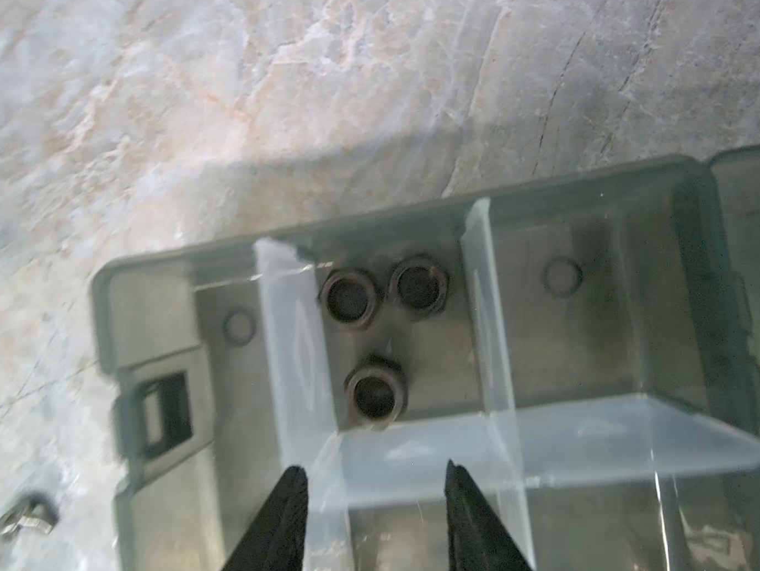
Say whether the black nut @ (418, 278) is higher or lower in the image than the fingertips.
higher
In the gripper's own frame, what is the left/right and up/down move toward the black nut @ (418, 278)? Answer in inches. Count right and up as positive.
(0.8, 0.8)
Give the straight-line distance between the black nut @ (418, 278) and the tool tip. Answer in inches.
3.0
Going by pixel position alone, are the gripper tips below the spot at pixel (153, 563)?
no
